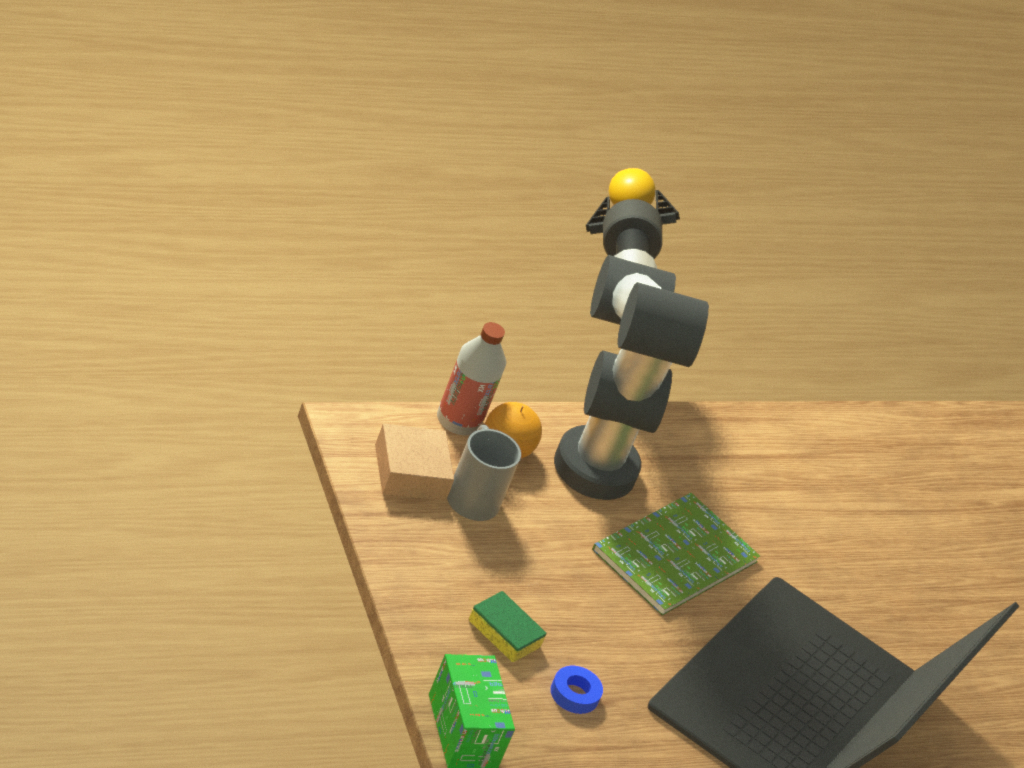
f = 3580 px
Q: The box near (414, 462) from the bottle near (473, 382), distance? Reply in plain English.
A: The straight-line distance between the box near (414, 462) and the bottle near (473, 382) is 0.15 m.
Q: The mug near (484, 474) from the sponge near (507, 626), distance? Reply in plain English.
A: The straight-line distance between the mug near (484, 474) and the sponge near (507, 626) is 0.22 m.
Q: The surface at (426, 173) from the surface at (461, 457), distance? Reply in plain English.
A: The straight-line distance between the surface at (426, 173) and the surface at (461, 457) is 1.58 m.
Q: The surface at (489, 514) from the surface at (925, 241), distance? Reply in plain English.
A: The straight-line distance between the surface at (489, 514) and the surface at (925, 241) is 1.98 m.
Q: The surface at (466, 171) from the surface at (739, 660), distance? Reply in plain English.
A: The straight-line distance between the surface at (466, 171) and the surface at (739, 660) is 1.79 m.
Q: From the viewpoint of this shot, is the box near (414, 462) under 8 m away?
A: Yes
